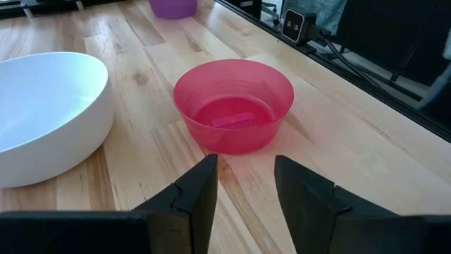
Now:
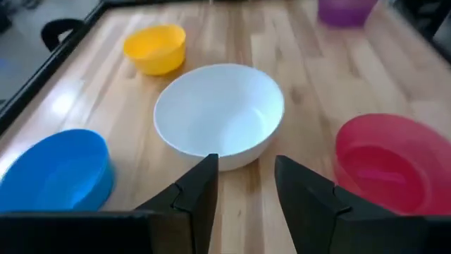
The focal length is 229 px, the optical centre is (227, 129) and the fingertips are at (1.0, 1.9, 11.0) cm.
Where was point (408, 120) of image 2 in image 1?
[236, 60]
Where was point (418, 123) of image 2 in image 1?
[245, 60]
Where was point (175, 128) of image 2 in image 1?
out of view
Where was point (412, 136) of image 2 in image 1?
[244, 75]
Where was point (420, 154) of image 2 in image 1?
[256, 88]
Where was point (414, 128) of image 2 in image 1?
[243, 65]
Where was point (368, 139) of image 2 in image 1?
[213, 91]
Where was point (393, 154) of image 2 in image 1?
[238, 99]
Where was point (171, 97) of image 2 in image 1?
out of view
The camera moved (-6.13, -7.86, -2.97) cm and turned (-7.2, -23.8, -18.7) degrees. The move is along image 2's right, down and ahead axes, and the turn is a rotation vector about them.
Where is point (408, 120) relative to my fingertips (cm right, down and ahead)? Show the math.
In image 1: (236, 60)
Lens distortion: small
Without the rotation = (236, 60) rotated by (7.2, 23.8, 18.7) degrees = (373, 41)
Disparity in y = 41 - 120 = -79 px
Pixels from centre = 41 - 129 = -88 px
Depth = (focal length * move down - pixels from centre * move ahead) / disparity = (229 * (-7.86) - (-88) * (-2.97)) / (-79) = (-1799.94 - 261.36) / (-79) = -2061.3 / (-79) = 26.1 cm
Right of the camera ~ 20.9 cm
Down from the camera ~ -1.0 cm
Offset = (right, down, depth) - fingertips = (20.9, -1.0, 26.1) - (1.0, 1.9, 11.0) = (19.9, -2.9, 15.1) cm
If I closed now, would that point be between the fingertips? no
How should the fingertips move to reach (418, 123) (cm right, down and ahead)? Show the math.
In image 1: (245, 60)
Lens distortion: small
Without the rotation = (245, 60) rotated by (7.2, 23.8, 18.7) degrees = (385, 43)
Disparity in y = 43 - 123 = -80 px
Pixels from centre = 43 - 129 = -86 px
Depth = (focal length * move down - pixels from centre * move ahead) / disparity = (229 * (-7.86) - (-86) * (-2.97)) / (-80) = (-1799.94 - 255.42) / (-80) = -2055.36 / (-80) = 25.7 cm
Right of the camera ~ 21.7 cm
Down from the camera ~ -0.6 cm
Offset = (right, down, depth) - fingertips = (21.7, -0.6, 25.7) - (1.0, 1.9, 11.0) = (20.7, -2.5, 14.7) cm
If I closed now, would that point be between the fingertips? no
